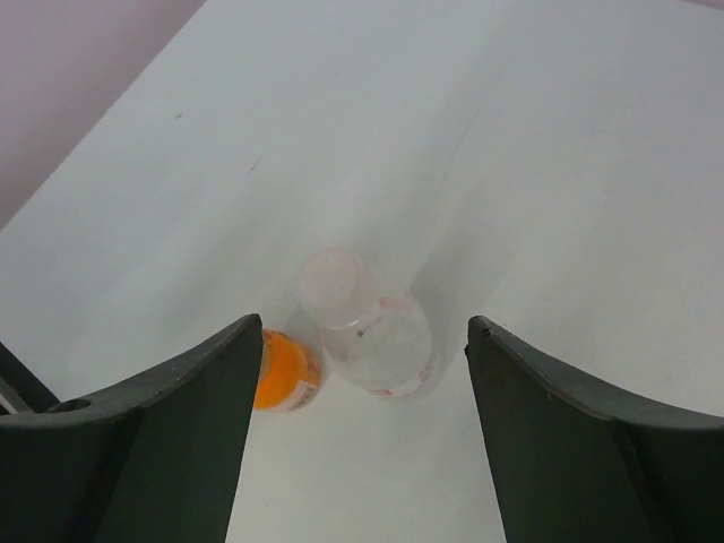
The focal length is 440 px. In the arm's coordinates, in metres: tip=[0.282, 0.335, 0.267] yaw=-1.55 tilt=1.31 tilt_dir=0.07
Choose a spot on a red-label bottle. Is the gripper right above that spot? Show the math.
Red-label bottle: pixel (382, 339)
Going straight down, the gripper lands at: (429, 410)
Error right in the image: about -0.010 m
Error up in the image: about 0.018 m
Image right, in the arm's axes = (cos(yaw), sin(yaw)) = (cos(-1.55), sin(-1.55)) = (0.021, -1.000)
Image up, in the arm's axes = (-sin(yaw), cos(yaw)) = (1.000, 0.021)
Move = error right * image right + error up * image up = -0.010 * (0.021, -1.000) + 0.018 * (1.000, 0.021) = (0.018, 0.010) m
Target = tip + move = (0.282, 0.335) + (0.018, 0.010) = (0.300, 0.345) m
Length of the move = sqrt(0.018^2 + 0.010^2) = 0.021 m
Lined up (within 0.02 m)? 0.021 >= 0.02, so no
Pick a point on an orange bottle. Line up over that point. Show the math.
Orange bottle: pixel (282, 371)
Going straight down, the gripper lands at: (429, 410)
Error right in the image: about -0.099 m
Error up in the image: about 0.020 m
Image right, in the arm's axes = (cos(yaw), sin(yaw)) = (cos(-1.55), sin(-1.55)) = (0.021, -1.000)
Image up, in the arm's axes = (-sin(yaw), cos(yaw)) = (1.000, 0.021)
Move = error right * image right + error up * image up = -0.099 * (0.021, -1.000) + 0.020 * (1.000, 0.021) = (0.018, 0.099) m
Target = tip + move = (0.282, 0.335) + (0.018, 0.099) = (0.300, 0.434) m
Length of the move = sqrt(0.018^2 + 0.099^2) = 0.101 m
Lined up before the move (within 0.02 m)? 0.101 >= 0.02, so no
